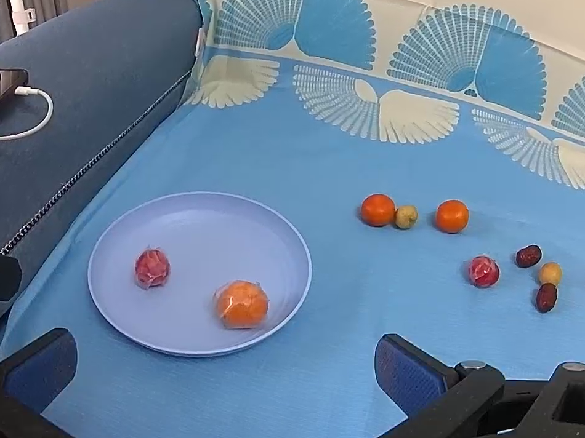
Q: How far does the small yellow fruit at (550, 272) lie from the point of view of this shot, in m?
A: 0.398 meters
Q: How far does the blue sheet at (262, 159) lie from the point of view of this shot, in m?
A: 0.590 meters
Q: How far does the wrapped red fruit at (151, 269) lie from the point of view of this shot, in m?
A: 0.407 meters
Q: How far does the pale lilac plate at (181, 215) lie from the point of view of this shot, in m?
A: 0.484 meters
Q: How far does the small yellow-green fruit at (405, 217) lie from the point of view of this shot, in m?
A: 0.481 meters
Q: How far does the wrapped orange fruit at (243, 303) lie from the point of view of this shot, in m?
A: 0.371 meters
